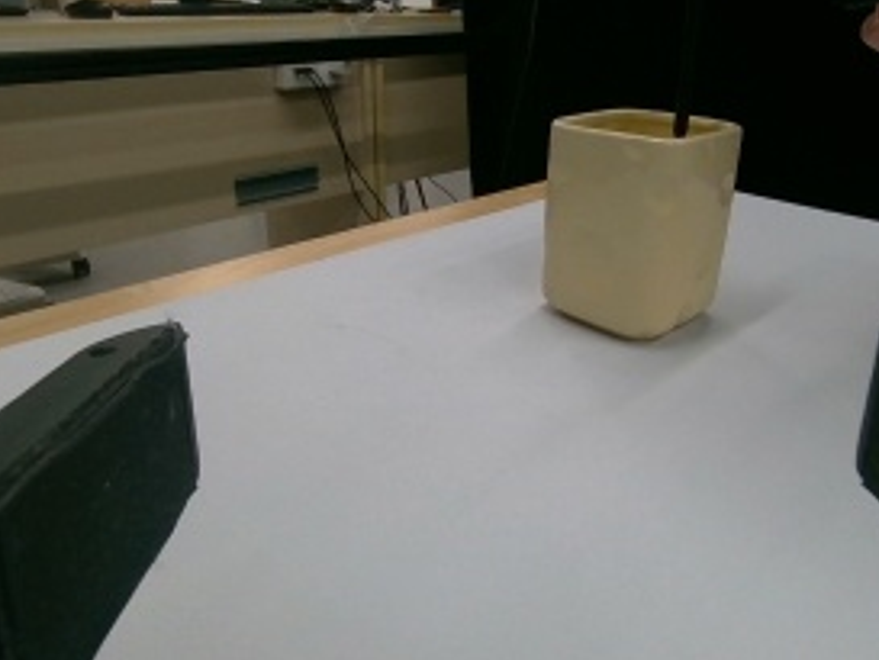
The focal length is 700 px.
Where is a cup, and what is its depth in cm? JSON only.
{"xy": [639, 181], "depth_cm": 33.8}
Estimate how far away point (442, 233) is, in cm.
55.0
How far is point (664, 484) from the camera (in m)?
0.269
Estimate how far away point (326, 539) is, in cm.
24.1
